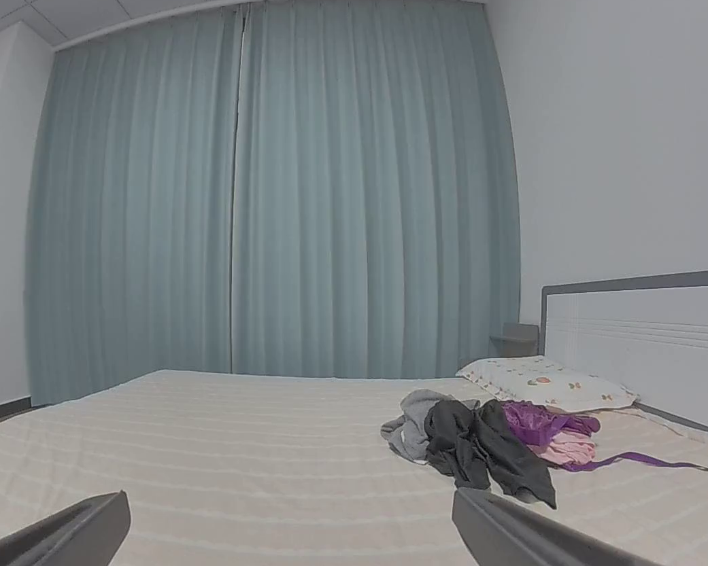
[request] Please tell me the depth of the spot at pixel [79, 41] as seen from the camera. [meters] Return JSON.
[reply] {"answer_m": 2.00}
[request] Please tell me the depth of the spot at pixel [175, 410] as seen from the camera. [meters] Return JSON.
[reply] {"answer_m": 0.94}
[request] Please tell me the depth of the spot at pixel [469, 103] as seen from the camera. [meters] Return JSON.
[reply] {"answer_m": 2.10}
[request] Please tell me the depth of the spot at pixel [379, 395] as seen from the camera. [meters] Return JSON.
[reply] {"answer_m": 1.32}
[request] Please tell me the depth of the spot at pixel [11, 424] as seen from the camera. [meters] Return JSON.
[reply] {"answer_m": 0.62}
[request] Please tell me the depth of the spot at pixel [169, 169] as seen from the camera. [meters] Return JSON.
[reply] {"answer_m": 1.96}
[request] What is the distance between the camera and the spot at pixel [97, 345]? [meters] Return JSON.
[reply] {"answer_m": 1.87}
